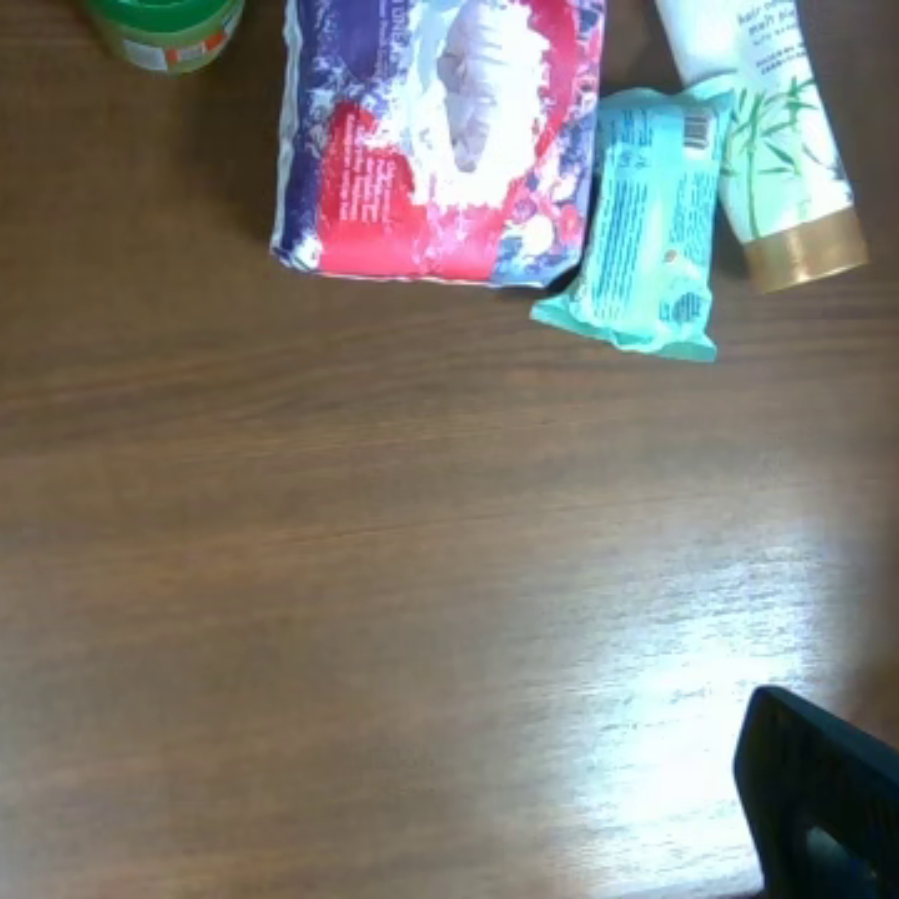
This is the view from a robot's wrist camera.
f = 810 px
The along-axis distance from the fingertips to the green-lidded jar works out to 26.0 cm.
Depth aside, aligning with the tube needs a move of 20.5 cm to the right and 0.5 cm up.
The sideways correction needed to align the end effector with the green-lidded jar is 6.5 cm to the left.
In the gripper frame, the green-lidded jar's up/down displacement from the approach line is 7.9 cm up.
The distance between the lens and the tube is 35.5 cm.
